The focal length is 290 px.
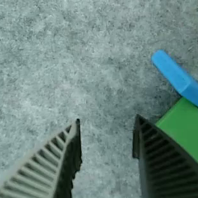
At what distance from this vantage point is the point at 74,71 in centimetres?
17.0

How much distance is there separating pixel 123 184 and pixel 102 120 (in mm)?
38

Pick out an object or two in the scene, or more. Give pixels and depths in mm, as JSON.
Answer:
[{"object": "green square", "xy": [193, 131], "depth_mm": 155}]

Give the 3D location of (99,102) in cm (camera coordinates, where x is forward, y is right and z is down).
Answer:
(16.9, 0.0, 0.2)

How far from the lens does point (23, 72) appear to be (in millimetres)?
171

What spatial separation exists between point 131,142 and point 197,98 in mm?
46

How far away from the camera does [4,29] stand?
0.172 m

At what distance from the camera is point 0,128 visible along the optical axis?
17.0 centimetres

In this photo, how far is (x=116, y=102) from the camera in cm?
16.9

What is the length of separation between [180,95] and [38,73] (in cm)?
8.5

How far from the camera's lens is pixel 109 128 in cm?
16.8

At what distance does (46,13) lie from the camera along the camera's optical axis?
0.173 meters

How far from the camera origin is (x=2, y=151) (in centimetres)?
16.9

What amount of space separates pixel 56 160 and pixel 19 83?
8.0 centimetres

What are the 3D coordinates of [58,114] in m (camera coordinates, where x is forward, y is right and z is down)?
(0.169, -0.024, 0.009)
